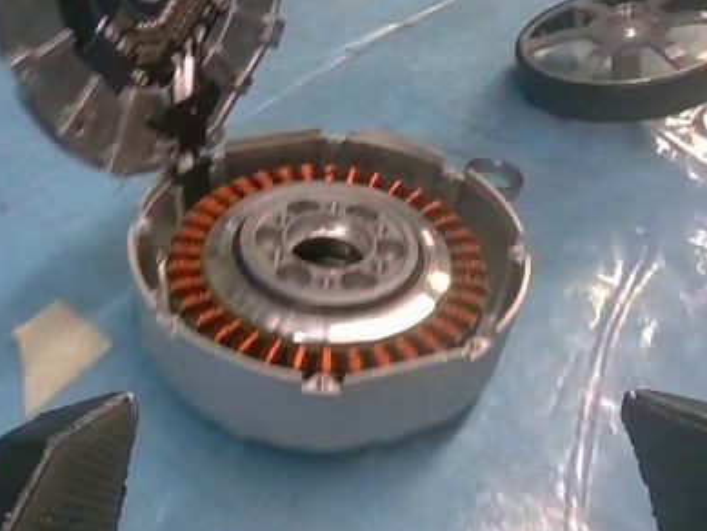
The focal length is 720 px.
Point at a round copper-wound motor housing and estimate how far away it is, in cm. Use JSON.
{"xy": [331, 297], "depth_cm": 16.3}
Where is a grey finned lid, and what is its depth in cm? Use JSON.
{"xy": [97, 119], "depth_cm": 15.9}
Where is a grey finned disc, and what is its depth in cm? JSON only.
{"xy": [635, 51], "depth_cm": 26.3}
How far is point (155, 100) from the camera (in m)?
0.174
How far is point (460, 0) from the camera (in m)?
0.350
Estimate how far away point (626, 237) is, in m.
0.233
